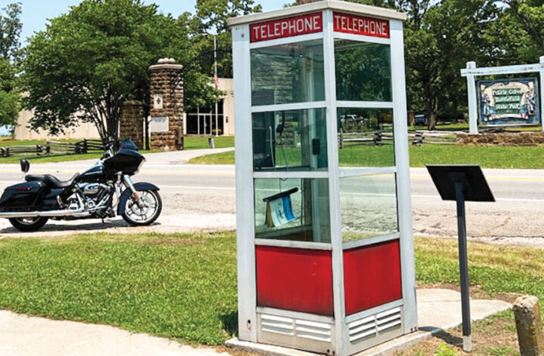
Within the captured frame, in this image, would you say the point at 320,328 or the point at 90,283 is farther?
the point at 90,283

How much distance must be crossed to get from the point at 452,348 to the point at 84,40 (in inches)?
1377

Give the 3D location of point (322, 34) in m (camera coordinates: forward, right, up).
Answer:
(4.62, 0.34, 0.97)

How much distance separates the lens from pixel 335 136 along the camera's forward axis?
4.55 m

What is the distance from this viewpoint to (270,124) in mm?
4945

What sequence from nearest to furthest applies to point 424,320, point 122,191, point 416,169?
1. point 424,320
2. point 122,191
3. point 416,169

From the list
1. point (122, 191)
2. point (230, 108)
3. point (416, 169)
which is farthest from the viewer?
point (230, 108)

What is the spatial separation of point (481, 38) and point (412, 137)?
33.5m

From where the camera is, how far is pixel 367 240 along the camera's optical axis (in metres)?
4.77

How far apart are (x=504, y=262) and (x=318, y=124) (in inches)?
168

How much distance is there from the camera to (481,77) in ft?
218

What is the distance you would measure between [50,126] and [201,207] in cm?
2847

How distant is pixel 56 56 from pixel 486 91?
73.9ft

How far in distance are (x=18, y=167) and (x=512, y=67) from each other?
22.5 metres

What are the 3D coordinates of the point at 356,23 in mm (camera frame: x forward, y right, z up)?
(4796, 593, 1083)

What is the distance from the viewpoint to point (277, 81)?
16.2 feet

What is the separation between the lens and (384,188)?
16.4 feet

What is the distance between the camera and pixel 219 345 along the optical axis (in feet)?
17.1

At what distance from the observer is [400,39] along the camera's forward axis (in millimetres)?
5102

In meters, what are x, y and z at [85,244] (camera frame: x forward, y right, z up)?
(9.97, -2.69, -0.96)

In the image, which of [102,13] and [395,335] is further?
[102,13]

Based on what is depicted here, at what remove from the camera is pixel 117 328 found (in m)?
5.76

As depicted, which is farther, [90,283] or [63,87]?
[63,87]
